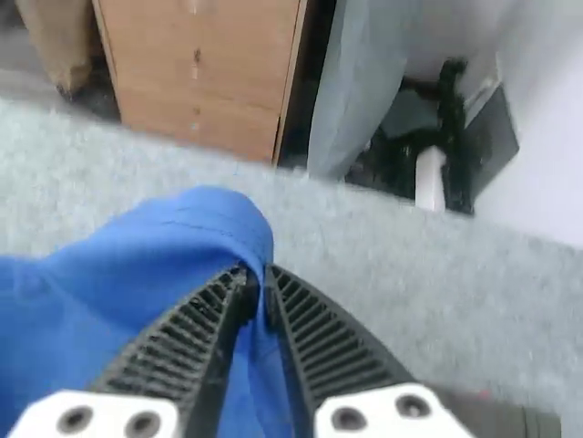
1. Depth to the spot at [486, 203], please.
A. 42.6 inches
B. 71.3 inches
A
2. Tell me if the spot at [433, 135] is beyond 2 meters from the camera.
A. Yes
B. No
B
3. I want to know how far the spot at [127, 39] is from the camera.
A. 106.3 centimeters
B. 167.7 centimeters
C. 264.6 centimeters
A
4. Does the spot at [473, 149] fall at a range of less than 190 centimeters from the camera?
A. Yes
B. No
A
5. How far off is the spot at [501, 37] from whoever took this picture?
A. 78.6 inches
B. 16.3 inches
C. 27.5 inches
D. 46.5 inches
D
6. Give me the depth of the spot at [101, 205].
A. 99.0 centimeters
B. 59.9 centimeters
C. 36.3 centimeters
C
